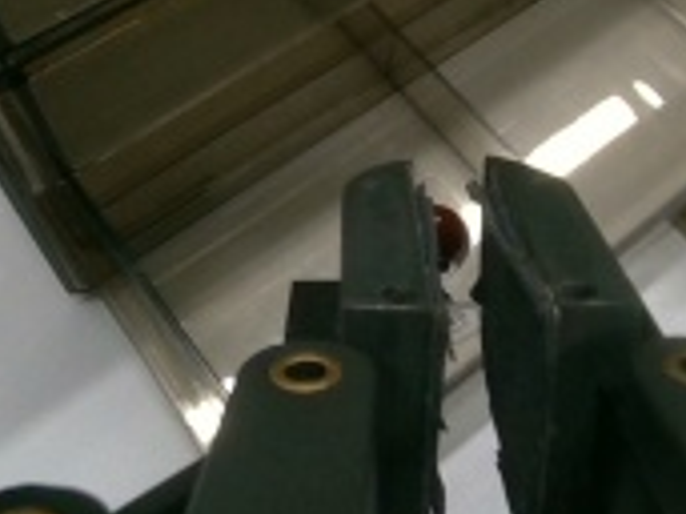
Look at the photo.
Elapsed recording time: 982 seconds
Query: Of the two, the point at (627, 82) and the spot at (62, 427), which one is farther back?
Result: It would be the point at (627, 82).
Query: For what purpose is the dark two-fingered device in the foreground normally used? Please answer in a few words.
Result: Grasping and holding objects.
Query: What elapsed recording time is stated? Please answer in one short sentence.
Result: The stated elapsed recording time is 982 seconds.
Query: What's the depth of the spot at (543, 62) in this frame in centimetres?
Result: Close to 20.2 cm.
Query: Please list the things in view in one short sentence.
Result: The photo shows two dark gripper fingers, a small dark-red round object, and a transparent container on a pale surface.
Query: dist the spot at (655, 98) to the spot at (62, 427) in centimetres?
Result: Just about 14.6 cm.
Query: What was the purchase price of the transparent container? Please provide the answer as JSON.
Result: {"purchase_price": null, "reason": "The price cannot be determined from the photo."}
